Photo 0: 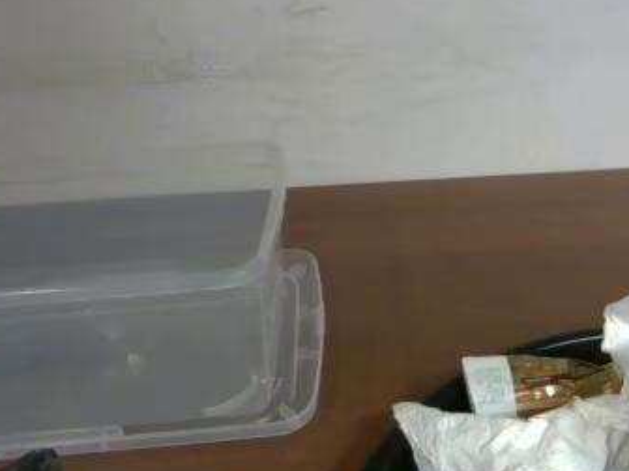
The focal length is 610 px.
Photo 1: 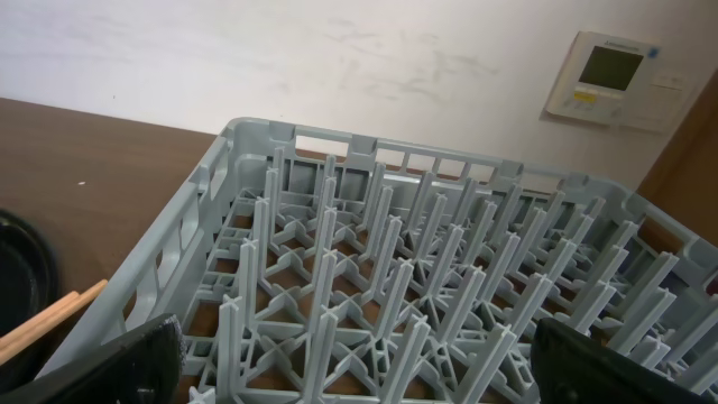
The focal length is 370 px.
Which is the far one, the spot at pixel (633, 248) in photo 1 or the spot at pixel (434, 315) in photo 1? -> spot at pixel (633, 248) in photo 1
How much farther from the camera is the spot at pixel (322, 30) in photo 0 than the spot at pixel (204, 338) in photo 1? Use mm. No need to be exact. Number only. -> 297
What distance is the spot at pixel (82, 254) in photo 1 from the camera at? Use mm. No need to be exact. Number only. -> 326
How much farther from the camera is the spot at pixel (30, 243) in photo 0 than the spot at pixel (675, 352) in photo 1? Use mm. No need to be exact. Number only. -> 149
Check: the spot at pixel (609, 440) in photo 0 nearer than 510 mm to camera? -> yes
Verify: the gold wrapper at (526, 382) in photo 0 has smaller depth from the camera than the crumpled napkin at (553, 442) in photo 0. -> no
